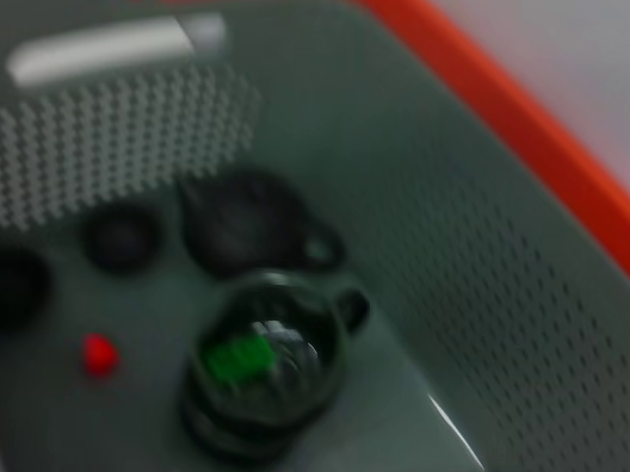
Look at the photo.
- Point to the small red block.
- (96, 353)
